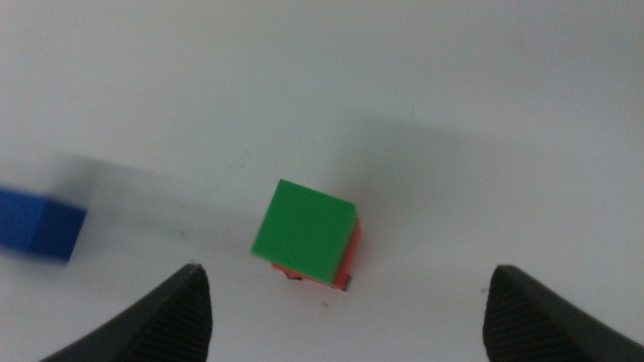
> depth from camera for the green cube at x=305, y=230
27.2 cm
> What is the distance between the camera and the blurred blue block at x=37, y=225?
35.3 cm
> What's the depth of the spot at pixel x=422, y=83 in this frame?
40.1 cm
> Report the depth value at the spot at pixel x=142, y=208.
40.0 cm
